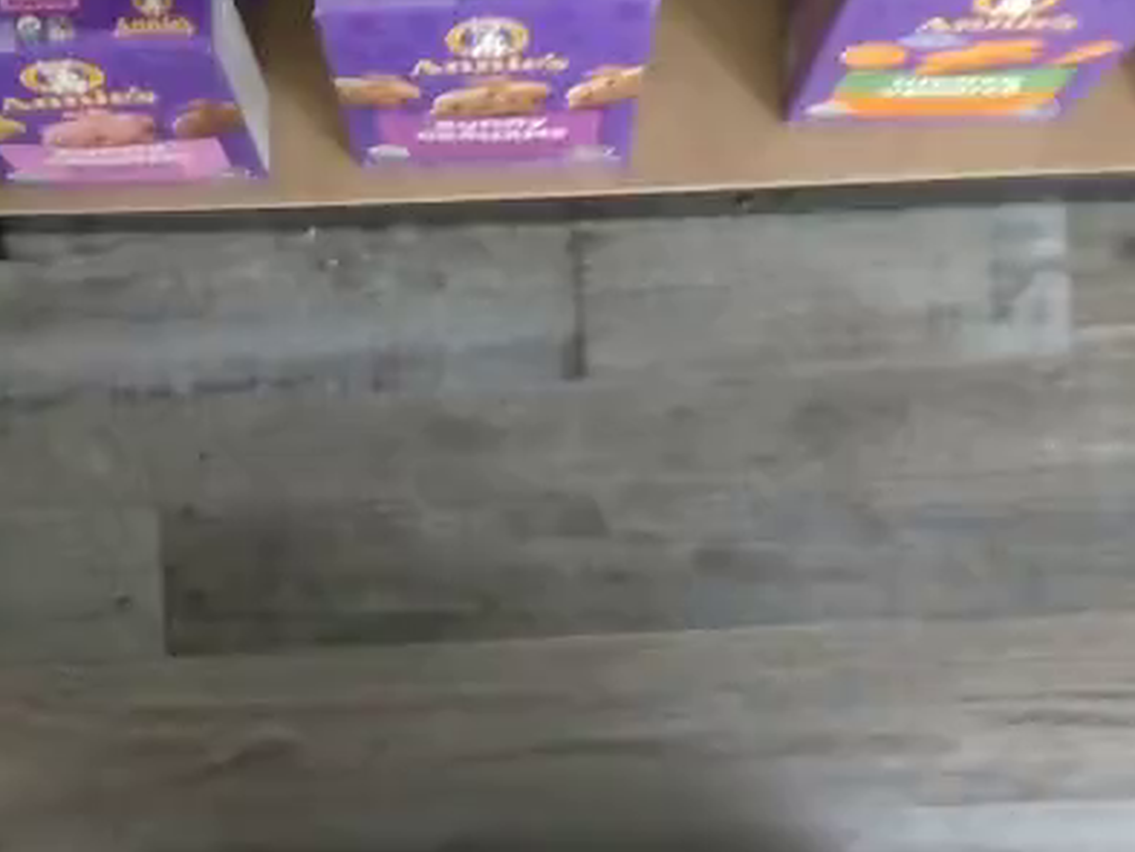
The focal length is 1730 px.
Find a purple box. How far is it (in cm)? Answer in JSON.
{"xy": [475, 50], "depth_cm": 74.3}
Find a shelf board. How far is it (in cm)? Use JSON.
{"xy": [711, 137], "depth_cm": 89.6}
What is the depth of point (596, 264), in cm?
96.5
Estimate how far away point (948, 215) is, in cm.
95.9
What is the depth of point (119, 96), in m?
0.76
